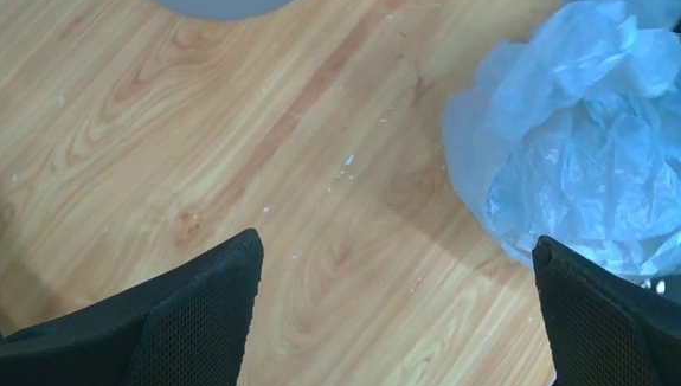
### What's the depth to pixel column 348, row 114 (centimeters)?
38.2 centimeters from the camera.

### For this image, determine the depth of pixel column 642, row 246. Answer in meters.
The depth is 0.278 meters.

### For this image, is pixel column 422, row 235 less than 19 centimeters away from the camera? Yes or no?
No

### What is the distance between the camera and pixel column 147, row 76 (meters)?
The camera is 0.396 meters from pixel column 147, row 76.

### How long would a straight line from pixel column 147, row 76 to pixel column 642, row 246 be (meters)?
The distance is about 0.359 meters.

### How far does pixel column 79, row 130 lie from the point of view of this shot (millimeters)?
The depth is 395 millimeters.

